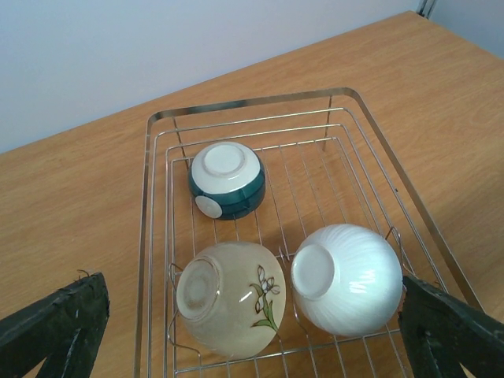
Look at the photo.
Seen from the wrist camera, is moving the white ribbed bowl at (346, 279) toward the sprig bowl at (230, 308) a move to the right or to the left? left
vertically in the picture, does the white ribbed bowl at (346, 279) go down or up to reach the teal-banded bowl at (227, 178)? up
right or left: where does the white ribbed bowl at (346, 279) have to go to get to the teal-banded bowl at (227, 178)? left
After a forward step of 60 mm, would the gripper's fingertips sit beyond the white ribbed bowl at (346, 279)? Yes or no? no
